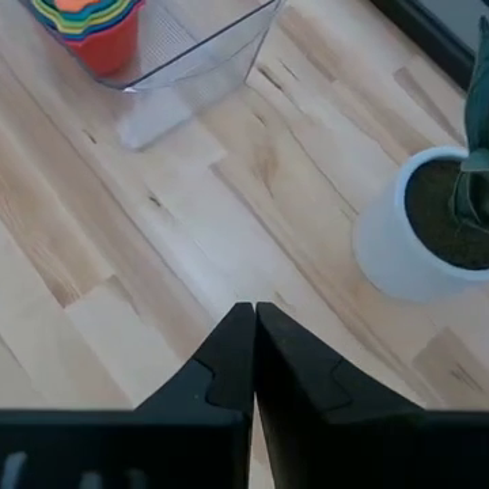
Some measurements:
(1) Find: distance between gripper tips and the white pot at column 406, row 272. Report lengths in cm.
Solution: 22.5cm
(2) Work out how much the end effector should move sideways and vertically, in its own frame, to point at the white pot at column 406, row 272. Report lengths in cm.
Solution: right: 12.0cm and down: 6.6cm
